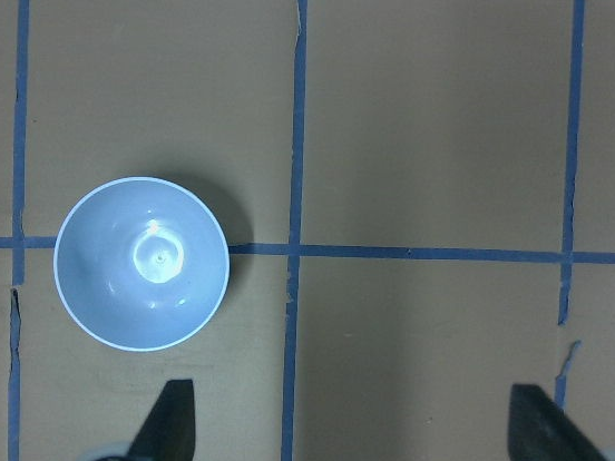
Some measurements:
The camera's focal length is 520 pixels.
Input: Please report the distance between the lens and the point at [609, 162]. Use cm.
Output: 46.1 cm.
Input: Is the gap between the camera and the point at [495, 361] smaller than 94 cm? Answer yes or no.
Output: Yes.
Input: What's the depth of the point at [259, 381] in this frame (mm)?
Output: 460 mm.
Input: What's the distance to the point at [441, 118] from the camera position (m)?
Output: 0.455 m.
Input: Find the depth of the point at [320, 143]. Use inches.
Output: 17.8 in.
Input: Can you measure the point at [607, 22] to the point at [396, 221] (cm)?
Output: 25.3 cm.
